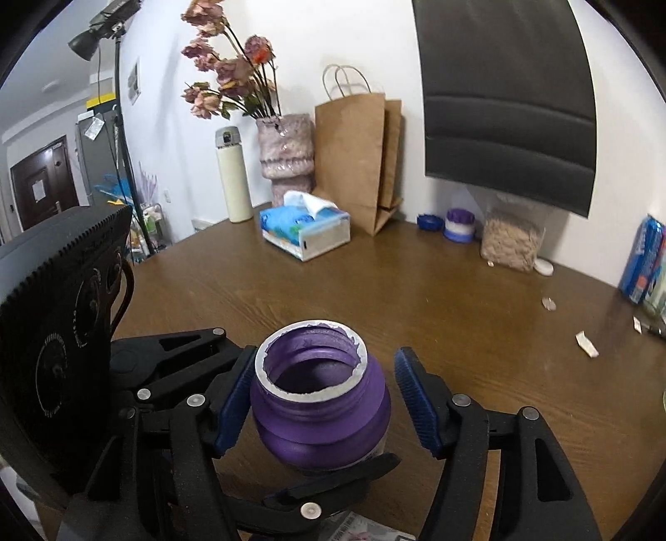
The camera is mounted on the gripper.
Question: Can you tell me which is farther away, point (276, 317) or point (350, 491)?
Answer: Point (276, 317)

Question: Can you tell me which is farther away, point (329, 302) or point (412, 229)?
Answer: Point (412, 229)

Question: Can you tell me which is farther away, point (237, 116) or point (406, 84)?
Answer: Point (237, 116)

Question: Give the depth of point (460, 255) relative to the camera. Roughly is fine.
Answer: 0.38 m

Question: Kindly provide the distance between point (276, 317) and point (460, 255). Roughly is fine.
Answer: 0.30 m

